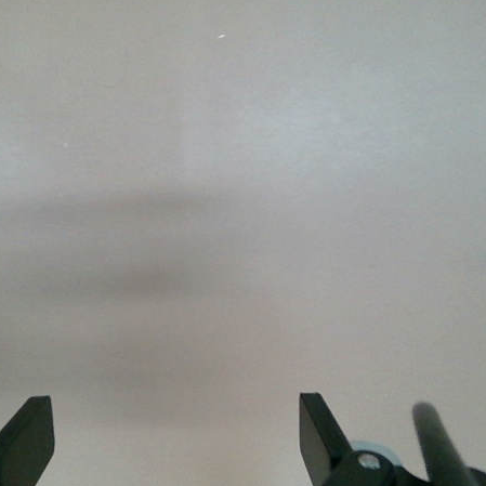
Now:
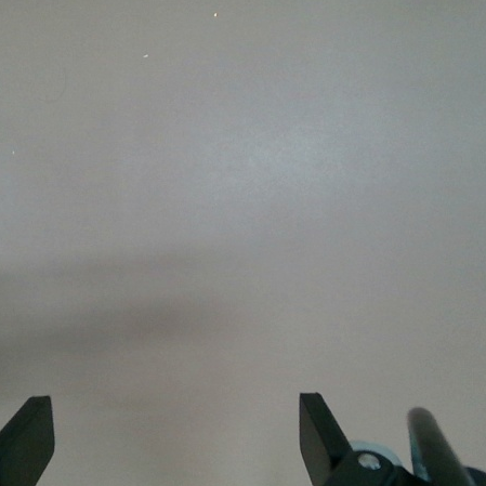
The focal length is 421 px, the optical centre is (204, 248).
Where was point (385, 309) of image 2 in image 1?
[475, 335]
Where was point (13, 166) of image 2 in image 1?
[65, 159]
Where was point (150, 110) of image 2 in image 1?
[223, 101]
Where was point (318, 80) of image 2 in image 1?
[424, 71]
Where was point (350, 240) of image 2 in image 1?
[442, 258]
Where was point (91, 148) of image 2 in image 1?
[153, 143]
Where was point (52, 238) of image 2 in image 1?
[106, 242]
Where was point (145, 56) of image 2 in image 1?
[220, 36]
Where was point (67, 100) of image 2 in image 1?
[127, 86]
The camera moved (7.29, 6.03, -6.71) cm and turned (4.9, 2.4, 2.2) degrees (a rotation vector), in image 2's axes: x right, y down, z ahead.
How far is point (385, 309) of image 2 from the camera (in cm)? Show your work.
Same point in image 1: (475, 335)
Lens distortion: small
Without the rotation = (475, 335) rotated by (-4.9, -2.4, -2.2) degrees = (460, 360)
Shift in x = 460 − 385 = 75 px
Pixels from centre = 460 − 204 = 256 px
Depth = (focal length × move right − pixels from centre × move ahead) / shift = (421 × 7.29 − 256 × (-6.71)) / 75 = (3069.09 − (-1717.76)) / 75 = 4786.85 / 75 = 63.8 cm
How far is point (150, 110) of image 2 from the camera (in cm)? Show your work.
Same point in image 1: (223, 101)
Lens distortion: small
Without the rotation = (223, 101) rotated by (-4.9, -2.4, -2.2) degrees = (200, 140)
Shift in x = 200 − 150 = 50 px
Pixels from centre = 200 − 204 = -4 px
Depth = (focal length × move right − pixels from centre × move ahead) / shift = (421 × 7.29 − (-4) × (-6.71)) / 50 = (3069.09 − 26.84) / 50 = 3042.25 / 50 = 60.8 cm
